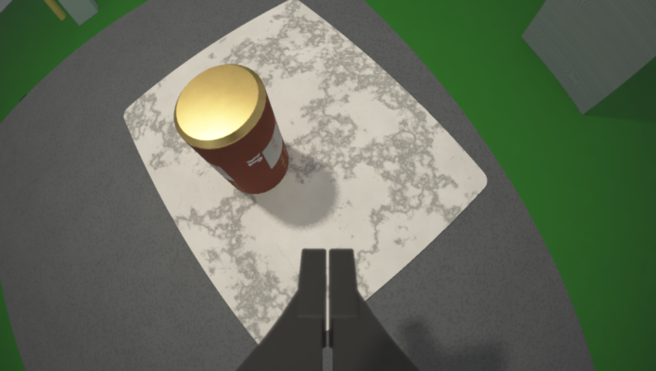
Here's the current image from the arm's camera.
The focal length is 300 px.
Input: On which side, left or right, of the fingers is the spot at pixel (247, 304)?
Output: Left for the spot at pixel (247, 304).
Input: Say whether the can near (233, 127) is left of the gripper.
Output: yes
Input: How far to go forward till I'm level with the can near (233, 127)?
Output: Roughly 90 millimetres ahead of the tips.
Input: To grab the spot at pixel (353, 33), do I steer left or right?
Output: Looks like right.
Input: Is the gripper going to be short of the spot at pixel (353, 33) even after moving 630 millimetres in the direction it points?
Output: no
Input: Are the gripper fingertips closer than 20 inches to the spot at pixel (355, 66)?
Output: yes
